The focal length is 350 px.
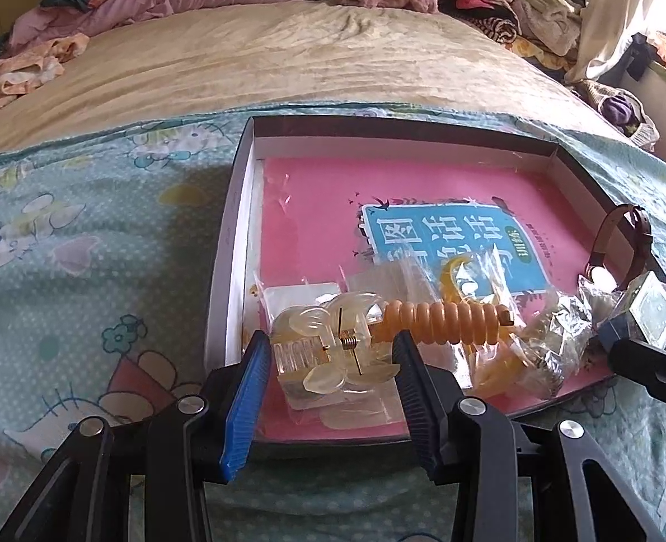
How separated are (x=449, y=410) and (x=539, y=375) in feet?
0.242

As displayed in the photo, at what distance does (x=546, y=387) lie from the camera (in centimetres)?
12.0

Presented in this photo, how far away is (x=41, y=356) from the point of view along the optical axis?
0.138 m

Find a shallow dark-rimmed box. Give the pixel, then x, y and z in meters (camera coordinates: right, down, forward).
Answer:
(241, 214), at (-0.052, -0.032, 0.191)

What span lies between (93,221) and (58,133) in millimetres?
235

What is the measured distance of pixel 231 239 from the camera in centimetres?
16.8

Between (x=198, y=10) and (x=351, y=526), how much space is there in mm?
1362

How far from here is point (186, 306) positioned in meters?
0.170

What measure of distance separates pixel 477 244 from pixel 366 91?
10.59 inches

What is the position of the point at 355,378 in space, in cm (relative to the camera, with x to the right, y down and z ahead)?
(0.7, 3.3, 10.4)

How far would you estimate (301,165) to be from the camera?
0.256 metres

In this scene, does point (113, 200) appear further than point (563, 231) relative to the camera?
No

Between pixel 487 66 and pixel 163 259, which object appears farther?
pixel 487 66

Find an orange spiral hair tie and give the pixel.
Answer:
(442,318)

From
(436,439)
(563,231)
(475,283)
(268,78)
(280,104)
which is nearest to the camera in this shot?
(436,439)

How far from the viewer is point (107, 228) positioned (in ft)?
0.634

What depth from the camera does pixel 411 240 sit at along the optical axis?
0.212 metres

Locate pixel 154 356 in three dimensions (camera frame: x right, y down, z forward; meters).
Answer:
(-0.088, 0.043, 0.151)

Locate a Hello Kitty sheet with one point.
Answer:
[51,293]

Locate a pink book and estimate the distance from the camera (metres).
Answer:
[319,214], 0.223 metres

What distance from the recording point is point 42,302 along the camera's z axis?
156 mm
